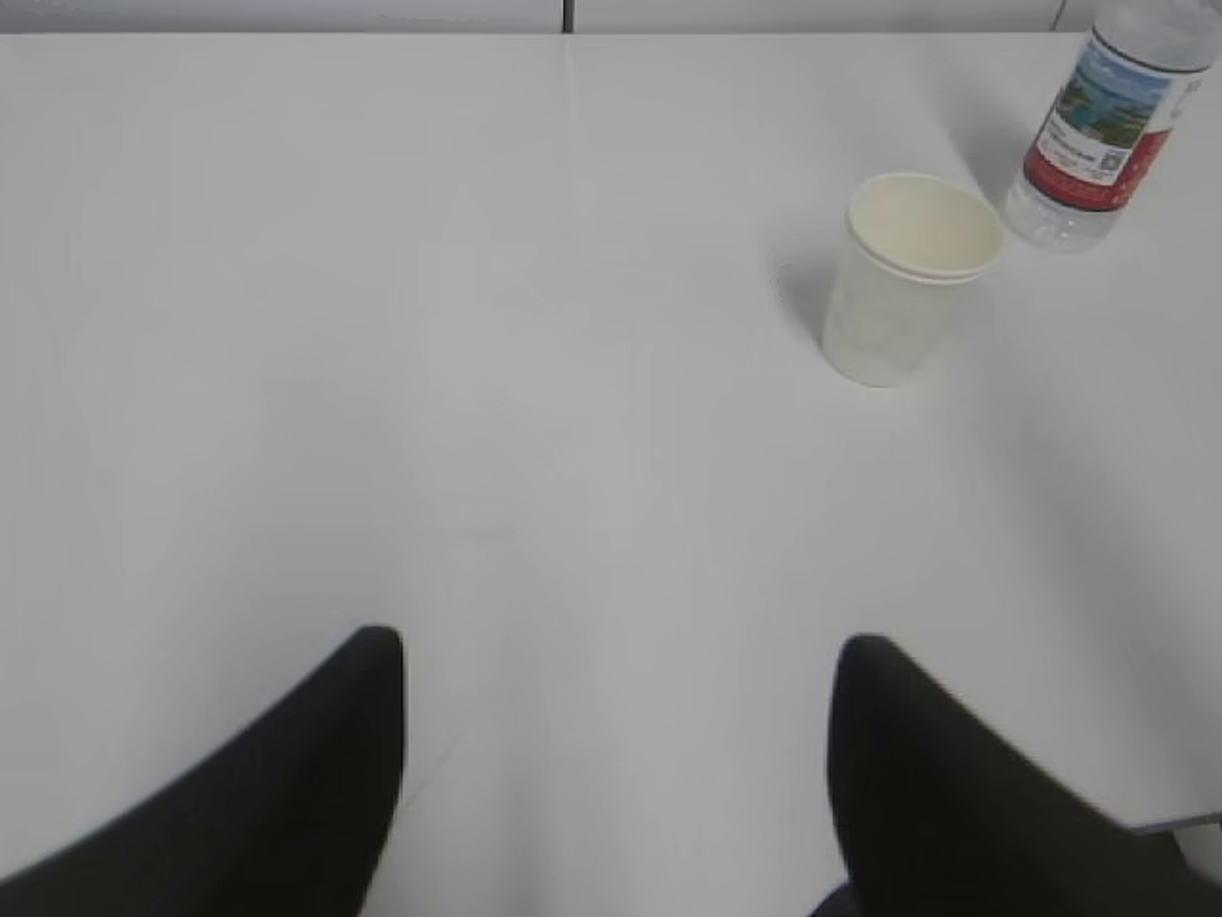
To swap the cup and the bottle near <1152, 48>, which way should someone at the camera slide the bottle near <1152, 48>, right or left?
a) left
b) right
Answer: a) left
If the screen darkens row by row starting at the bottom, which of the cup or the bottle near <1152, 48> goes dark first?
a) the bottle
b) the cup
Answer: b) the cup
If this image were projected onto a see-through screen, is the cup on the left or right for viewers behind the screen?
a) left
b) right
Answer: a) left
